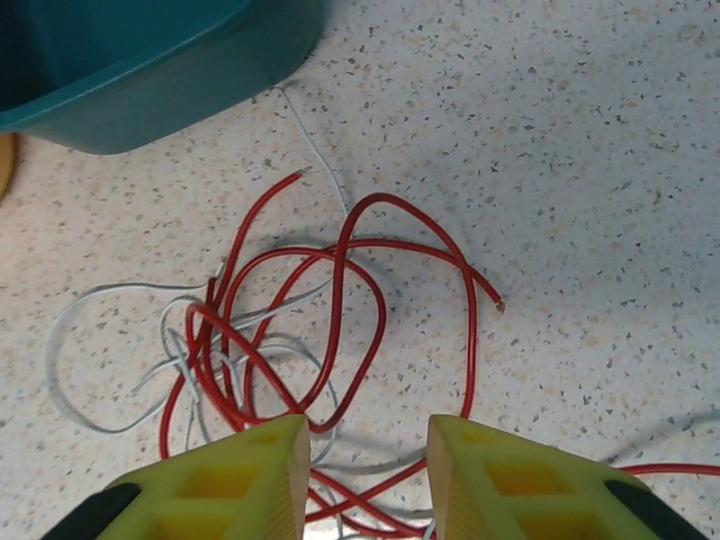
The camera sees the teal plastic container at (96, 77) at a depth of fourteen centimetres.
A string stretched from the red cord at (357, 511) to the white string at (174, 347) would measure eleven centimetres.
